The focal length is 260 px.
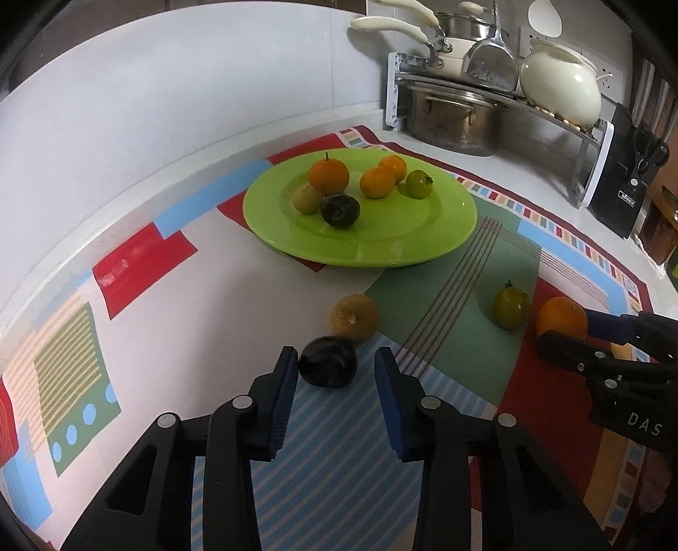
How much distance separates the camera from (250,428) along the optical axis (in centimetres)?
6.9

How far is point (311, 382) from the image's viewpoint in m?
0.120

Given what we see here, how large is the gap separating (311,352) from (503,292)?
0.125 m

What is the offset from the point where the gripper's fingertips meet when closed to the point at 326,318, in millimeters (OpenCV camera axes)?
(-6, -16, 31)

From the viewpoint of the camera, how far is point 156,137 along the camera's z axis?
0.190m

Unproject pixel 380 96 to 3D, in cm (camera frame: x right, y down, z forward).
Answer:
(8.8, -37.9, 41.0)

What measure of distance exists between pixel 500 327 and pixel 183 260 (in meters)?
0.258

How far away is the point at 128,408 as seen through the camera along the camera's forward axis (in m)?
0.114

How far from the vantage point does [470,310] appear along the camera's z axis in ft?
0.525

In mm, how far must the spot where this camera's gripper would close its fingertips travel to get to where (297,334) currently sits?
34

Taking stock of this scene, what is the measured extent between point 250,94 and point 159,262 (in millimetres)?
226

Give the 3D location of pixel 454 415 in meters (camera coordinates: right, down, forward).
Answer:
(0.037, 0.040, 0.069)

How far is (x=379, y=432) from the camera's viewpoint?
0.114 meters

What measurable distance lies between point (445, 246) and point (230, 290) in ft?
0.520

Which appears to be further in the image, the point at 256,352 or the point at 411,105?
the point at 411,105

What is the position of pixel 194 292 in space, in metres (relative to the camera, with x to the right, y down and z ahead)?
(-0.108, 0.004, 0.178)

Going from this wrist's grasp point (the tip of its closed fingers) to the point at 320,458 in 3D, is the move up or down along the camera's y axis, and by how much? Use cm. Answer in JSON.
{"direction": "down", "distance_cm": 4.8}

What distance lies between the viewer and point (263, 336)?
0.503 ft

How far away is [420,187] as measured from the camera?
0.233 metres

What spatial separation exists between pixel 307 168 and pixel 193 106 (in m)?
0.157

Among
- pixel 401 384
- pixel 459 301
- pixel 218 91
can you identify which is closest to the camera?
pixel 401 384

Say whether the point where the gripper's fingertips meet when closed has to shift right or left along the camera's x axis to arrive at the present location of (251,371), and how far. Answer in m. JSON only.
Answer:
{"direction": "left", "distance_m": 0.048}

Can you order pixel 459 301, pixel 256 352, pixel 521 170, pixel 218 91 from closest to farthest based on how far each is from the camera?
pixel 256 352 < pixel 459 301 < pixel 218 91 < pixel 521 170

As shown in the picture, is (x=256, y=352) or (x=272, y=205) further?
(x=272, y=205)

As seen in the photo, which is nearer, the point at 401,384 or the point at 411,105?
the point at 401,384

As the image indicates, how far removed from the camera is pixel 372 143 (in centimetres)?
37.1

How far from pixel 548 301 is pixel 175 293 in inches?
10.77
